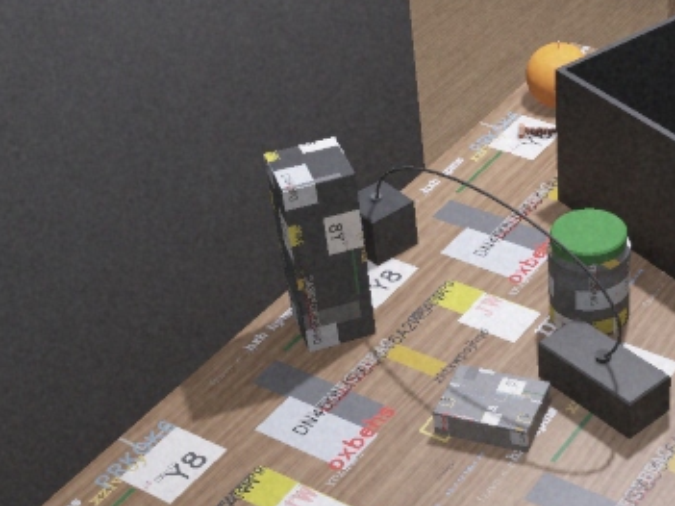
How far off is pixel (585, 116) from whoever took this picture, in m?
about 1.52 meters
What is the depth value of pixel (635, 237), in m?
about 1.53 meters
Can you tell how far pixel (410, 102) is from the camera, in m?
about 2.15 meters
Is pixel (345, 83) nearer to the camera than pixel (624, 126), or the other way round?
pixel (624, 126)
